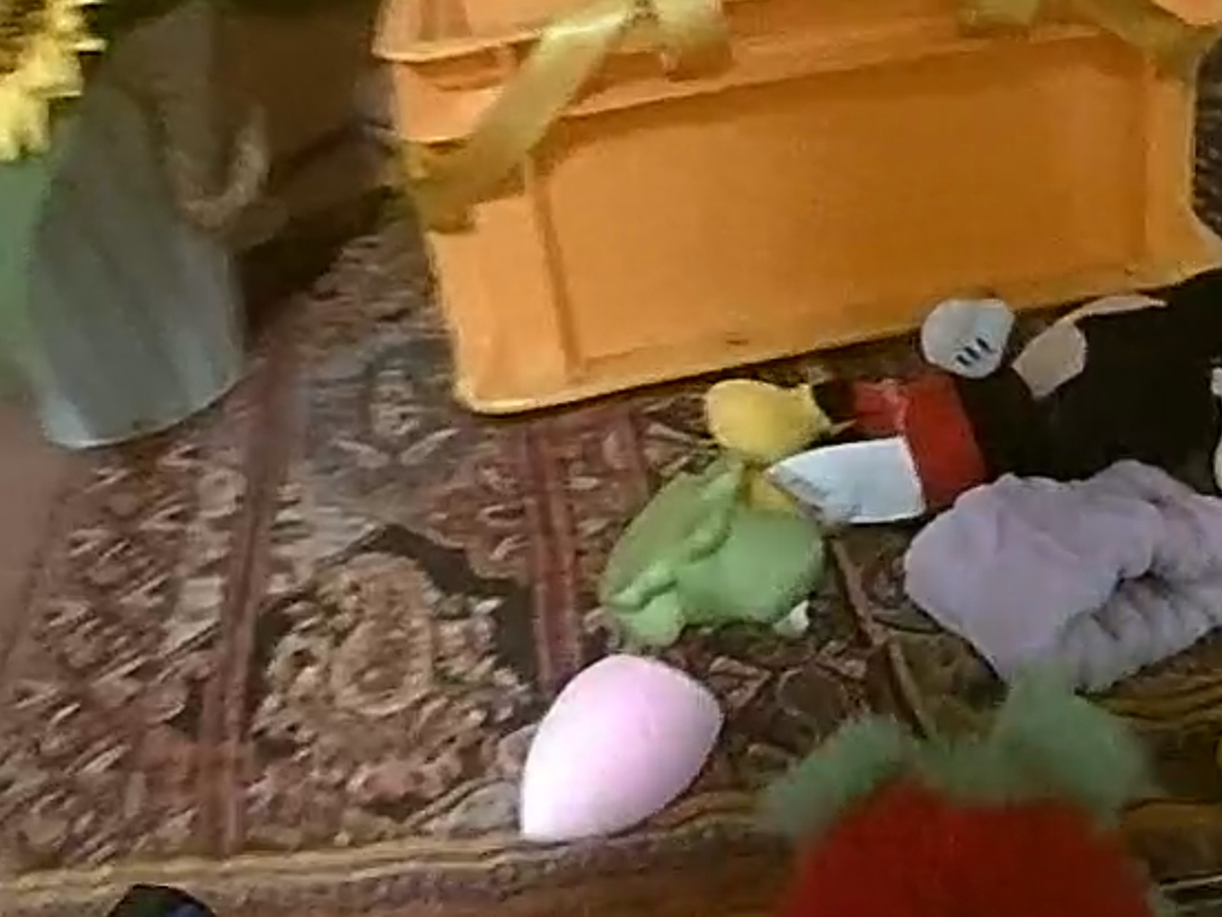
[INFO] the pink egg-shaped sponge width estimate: 4 centimeters
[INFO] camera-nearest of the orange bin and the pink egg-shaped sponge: the pink egg-shaped sponge
